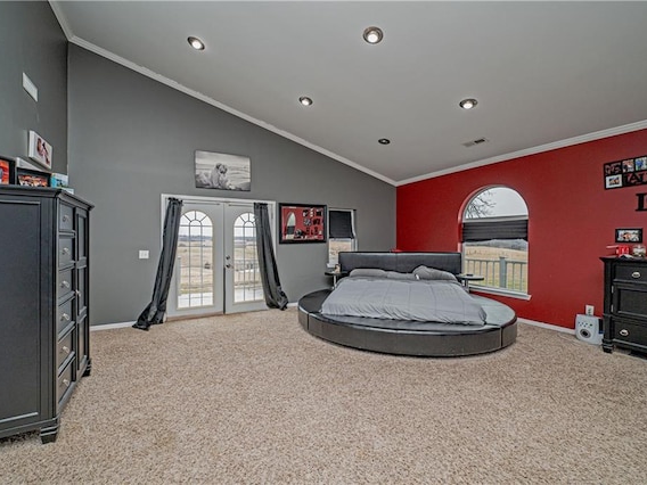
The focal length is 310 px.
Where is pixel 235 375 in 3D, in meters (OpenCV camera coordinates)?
(-0.84, 1.26, 2.95)

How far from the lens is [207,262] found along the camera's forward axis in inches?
205

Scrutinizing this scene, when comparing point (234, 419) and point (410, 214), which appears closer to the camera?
point (234, 419)

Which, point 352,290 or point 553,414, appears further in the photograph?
point 352,290

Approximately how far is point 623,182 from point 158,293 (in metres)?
6.38

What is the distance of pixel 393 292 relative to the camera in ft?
13.2

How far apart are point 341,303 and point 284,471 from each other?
2.32m

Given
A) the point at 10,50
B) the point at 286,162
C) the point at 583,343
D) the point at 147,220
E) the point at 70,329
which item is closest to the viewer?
the point at 70,329

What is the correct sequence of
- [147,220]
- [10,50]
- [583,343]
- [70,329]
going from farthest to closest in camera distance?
[147,220]
[583,343]
[10,50]
[70,329]

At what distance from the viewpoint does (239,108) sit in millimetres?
5295

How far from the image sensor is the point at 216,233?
5253mm

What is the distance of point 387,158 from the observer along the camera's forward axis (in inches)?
239

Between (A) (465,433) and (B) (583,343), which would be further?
(B) (583,343)

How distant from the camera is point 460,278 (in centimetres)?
512

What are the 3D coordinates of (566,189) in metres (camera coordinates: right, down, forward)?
(3.36, -0.73, 4.46)

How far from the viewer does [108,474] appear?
166 centimetres

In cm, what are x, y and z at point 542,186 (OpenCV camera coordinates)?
(321, -83, 471)

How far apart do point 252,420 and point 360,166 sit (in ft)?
18.1

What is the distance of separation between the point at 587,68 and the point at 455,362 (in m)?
3.12

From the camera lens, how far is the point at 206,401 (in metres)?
2.46

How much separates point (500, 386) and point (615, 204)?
297cm

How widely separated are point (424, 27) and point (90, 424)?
4172 millimetres

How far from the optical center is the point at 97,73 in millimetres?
4438
